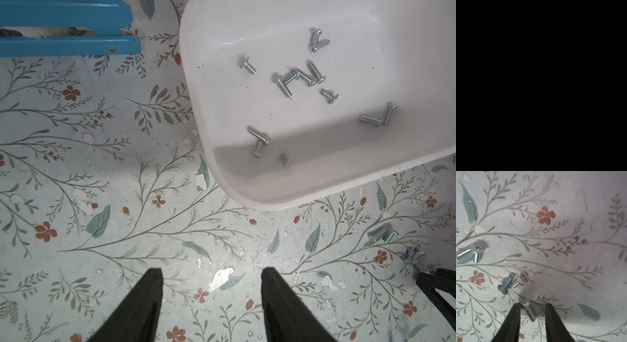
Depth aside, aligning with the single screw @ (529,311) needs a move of 0.4 cm left and 0.7 cm down.
